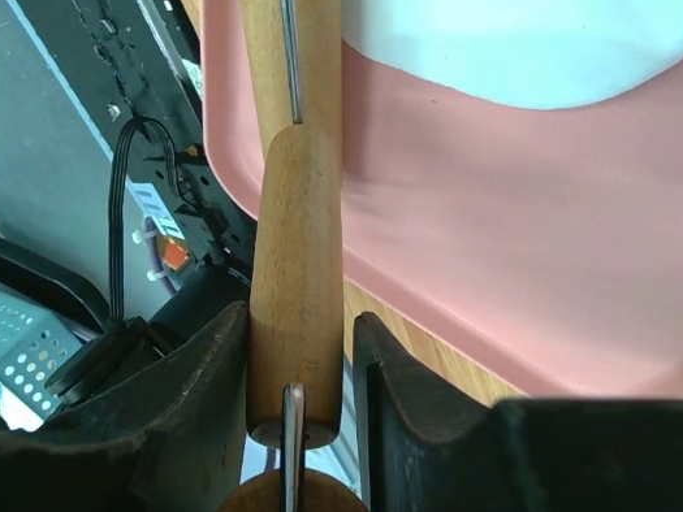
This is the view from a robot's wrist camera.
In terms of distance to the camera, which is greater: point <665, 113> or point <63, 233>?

Point <63, 233>.

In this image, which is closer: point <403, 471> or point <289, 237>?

Point <403, 471>.

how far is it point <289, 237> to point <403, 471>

84 mm.

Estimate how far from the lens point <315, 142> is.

164 mm.

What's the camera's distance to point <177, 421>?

82 mm.

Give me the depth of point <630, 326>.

210 mm.

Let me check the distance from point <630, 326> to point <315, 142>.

138 mm.

